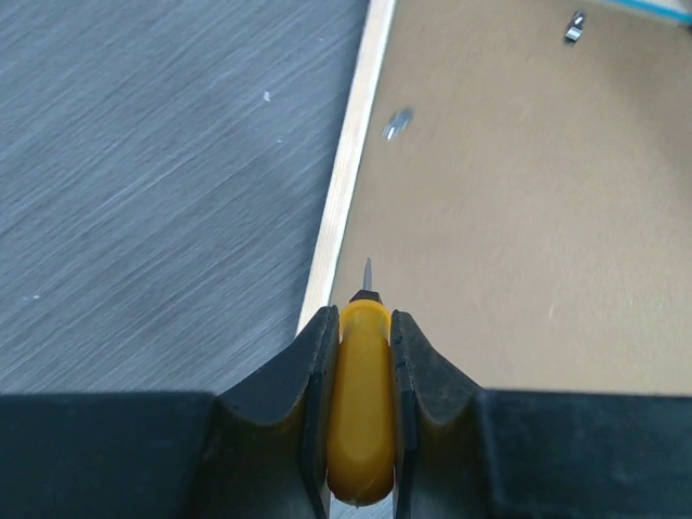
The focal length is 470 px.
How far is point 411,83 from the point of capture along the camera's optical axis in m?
0.287

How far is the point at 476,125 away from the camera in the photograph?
0.289 meters

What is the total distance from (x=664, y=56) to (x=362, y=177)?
0.216 metres

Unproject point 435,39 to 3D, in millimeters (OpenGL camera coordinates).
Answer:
(55, 136, -287)

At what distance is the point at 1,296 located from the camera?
290 millimetres

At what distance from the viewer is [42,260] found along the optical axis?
290mm

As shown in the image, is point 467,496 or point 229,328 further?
point 229,328

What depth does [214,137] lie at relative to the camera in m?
0.291

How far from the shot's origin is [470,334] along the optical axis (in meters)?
0.295

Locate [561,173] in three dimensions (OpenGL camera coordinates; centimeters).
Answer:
(13.8, 5.5, -29.2)

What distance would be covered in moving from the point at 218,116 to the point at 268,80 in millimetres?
38

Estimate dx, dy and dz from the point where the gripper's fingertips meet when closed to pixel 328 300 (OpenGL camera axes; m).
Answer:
(-0.016, -0.007, -0.145)

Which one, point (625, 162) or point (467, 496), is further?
point (625, 162)

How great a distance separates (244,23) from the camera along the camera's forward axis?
28.8cm

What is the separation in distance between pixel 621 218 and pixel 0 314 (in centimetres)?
39.4

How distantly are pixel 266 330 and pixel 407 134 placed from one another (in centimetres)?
15.1

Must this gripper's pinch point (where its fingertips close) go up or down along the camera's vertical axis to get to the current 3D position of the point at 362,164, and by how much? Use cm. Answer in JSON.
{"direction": "up", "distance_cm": 7.7}

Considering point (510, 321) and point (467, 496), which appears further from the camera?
point (510, 321)

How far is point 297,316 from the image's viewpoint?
29.8 centimetres

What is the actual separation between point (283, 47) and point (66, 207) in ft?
0.538

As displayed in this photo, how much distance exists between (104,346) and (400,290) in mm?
187

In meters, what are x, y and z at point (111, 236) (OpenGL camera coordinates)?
(-0.142, 0.014, -0.291)

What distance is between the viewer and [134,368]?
29.5 cm

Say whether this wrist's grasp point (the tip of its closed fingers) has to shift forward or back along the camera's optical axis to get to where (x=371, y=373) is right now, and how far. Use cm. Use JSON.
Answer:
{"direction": "back", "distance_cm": 5.7}

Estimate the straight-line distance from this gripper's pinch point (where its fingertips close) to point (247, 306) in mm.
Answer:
162
